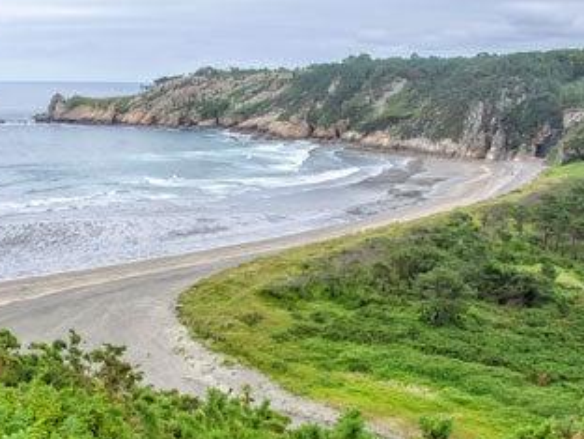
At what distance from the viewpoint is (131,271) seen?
46.5m

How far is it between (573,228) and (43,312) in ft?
121

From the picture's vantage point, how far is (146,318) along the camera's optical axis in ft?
124

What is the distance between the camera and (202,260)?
164 feet

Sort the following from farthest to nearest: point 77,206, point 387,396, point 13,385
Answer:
point 77,206
point 387,396
point 13,385

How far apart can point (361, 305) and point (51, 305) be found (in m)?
15.3

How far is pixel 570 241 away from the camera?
190 ft

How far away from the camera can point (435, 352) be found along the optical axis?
114ft

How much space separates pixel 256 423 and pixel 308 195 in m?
62.3

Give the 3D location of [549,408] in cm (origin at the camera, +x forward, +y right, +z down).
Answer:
(2898, 861, 642)

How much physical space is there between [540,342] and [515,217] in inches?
1122

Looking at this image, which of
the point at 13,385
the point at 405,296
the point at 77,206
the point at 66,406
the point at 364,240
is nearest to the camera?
the point at 66,406

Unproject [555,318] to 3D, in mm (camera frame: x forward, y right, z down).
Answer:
(40168, 12163, 4667)

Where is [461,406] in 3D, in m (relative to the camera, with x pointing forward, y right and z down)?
(29.57, 5.87, 6.58)

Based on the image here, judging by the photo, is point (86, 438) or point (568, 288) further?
point (568, 288)

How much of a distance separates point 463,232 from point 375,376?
76.1 ft

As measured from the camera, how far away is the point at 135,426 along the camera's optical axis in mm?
15146

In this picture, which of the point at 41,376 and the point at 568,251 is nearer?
the point at 41,376

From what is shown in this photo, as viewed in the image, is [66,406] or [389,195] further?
[389,195]

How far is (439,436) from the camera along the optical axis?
1673 centimetres

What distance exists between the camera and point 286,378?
3142 cm

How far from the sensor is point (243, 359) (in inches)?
1310

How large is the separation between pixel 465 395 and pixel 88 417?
1950 centimetres
